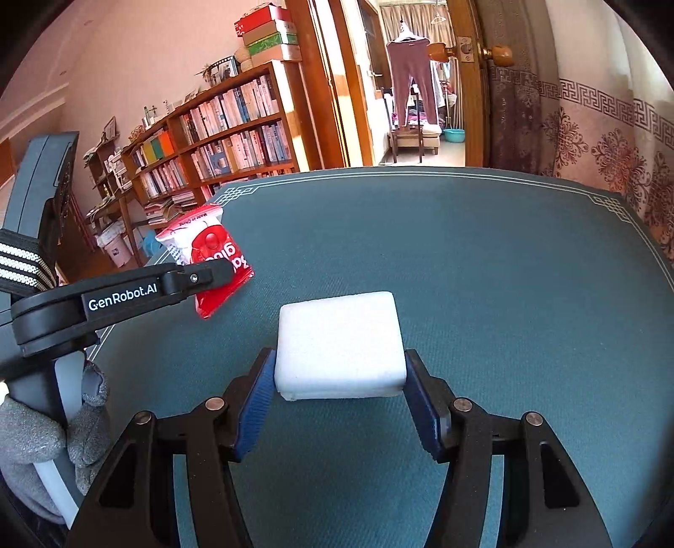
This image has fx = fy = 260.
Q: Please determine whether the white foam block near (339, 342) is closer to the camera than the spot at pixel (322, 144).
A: yes
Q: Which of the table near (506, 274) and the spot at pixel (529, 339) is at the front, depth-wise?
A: spot at pixel (529, 339)
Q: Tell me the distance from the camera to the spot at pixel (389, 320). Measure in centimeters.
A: 11.6
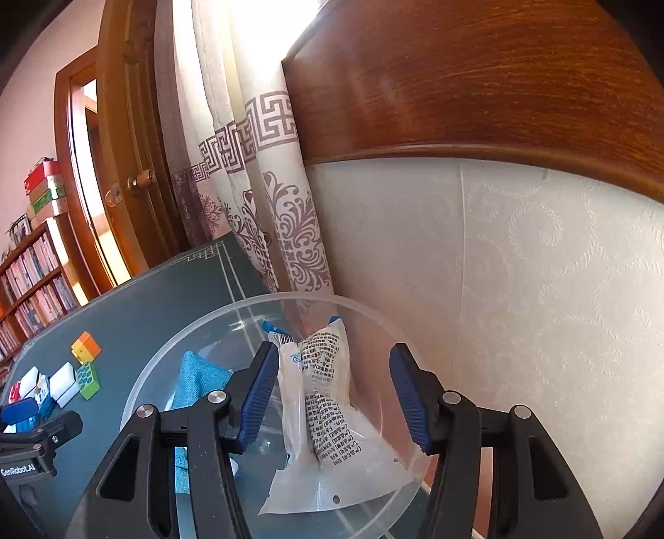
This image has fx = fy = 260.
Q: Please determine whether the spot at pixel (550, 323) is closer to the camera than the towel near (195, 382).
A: yes
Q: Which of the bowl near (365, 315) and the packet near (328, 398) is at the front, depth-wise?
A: packet
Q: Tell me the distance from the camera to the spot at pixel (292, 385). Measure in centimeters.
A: 13.6
